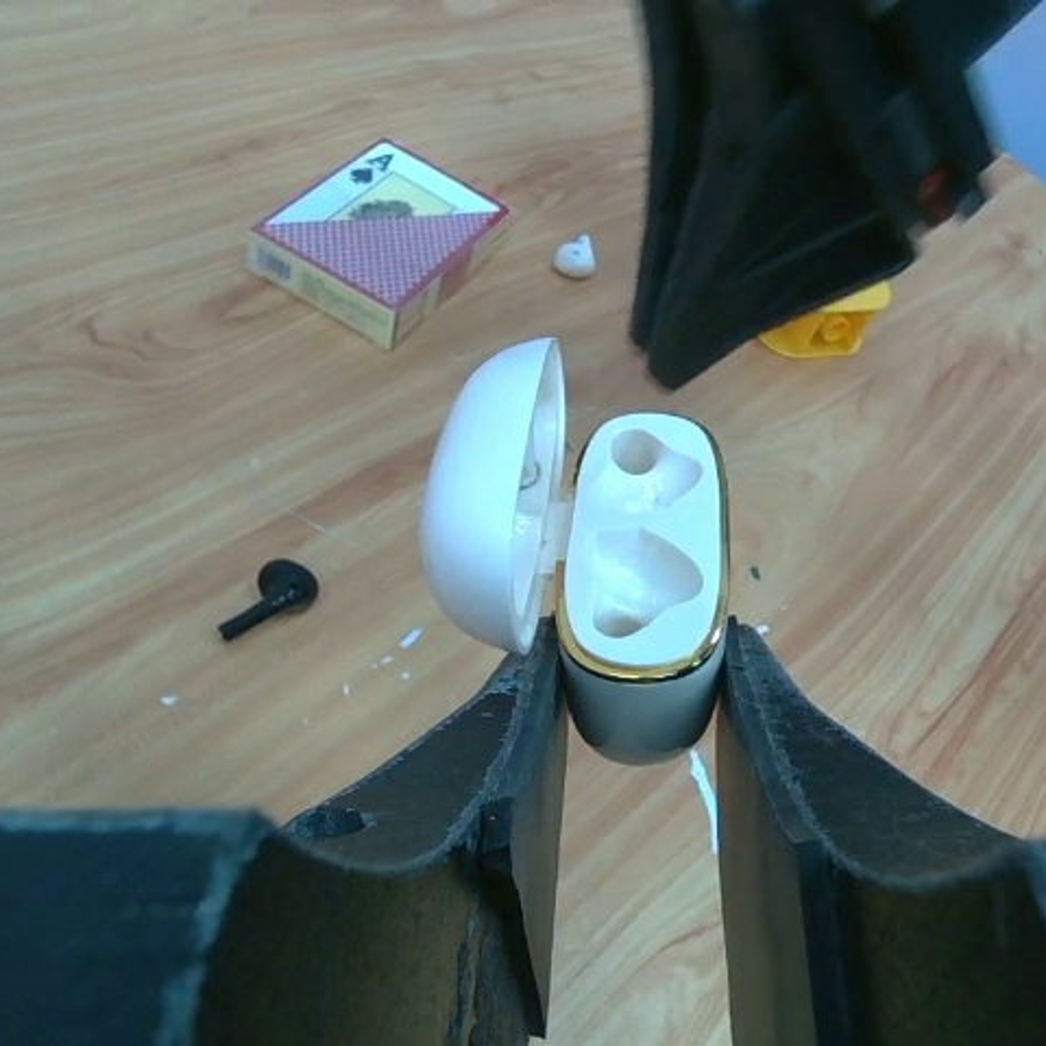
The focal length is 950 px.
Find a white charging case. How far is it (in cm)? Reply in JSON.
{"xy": [635, 528], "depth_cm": 12.9}
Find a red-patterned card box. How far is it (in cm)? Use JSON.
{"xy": [384, 238], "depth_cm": 37.0}
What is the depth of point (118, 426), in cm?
30.7
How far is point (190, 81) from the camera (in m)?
0.419
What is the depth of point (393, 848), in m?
0.068
